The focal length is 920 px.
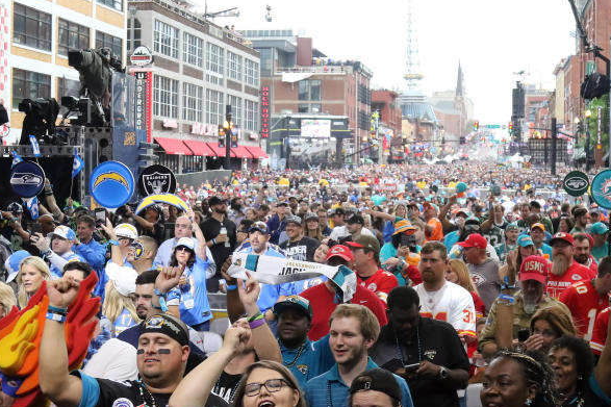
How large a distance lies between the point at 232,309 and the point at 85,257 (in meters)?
4.86

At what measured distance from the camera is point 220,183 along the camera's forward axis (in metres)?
45.3

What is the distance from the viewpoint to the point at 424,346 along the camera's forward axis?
5650 mm

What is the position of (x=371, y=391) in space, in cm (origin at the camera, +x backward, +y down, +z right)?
(-407, 83, 29)

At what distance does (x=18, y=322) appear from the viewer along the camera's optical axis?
13.2 ft

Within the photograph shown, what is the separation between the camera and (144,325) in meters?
4.52

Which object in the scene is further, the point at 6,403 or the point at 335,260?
the point at 335,260

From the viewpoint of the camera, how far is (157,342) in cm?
435

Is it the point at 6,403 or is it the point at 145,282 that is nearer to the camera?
the point at 6,403

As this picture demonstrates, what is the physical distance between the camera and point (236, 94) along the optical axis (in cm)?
7574

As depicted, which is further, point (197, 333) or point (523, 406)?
point (197, 333)

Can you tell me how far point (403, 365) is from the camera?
220 inches

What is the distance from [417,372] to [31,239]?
7422mm

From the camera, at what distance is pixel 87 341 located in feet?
13.6

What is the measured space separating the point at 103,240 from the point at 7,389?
9.08 m

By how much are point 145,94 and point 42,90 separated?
19.9 feet

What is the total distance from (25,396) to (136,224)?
31.1 feet

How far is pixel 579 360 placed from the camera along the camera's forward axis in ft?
17.5

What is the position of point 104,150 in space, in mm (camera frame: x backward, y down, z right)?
(-17059, -972, -3658)

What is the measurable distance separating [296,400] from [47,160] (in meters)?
13.8

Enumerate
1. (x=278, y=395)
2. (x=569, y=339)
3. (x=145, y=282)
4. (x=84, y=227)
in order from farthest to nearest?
(x=84, y=227)
(x=145, y=282)
(x=569, y=339)
(x=278, y=395)

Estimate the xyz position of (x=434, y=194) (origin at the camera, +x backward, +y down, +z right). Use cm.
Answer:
(-3586, -37, 507)

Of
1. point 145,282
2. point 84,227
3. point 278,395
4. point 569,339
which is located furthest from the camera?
point 84,227
